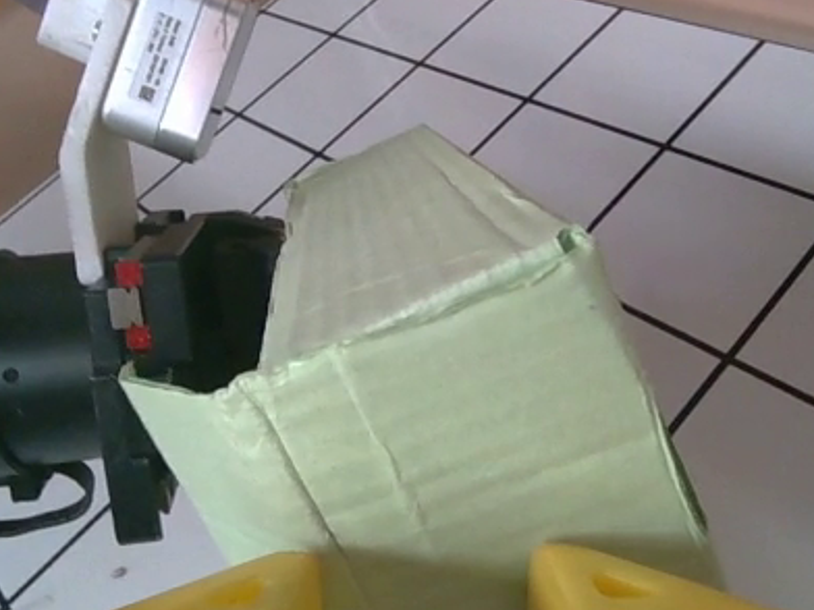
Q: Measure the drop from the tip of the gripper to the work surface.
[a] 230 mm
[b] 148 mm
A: a
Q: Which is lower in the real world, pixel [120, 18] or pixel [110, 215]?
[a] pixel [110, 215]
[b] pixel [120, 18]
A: a
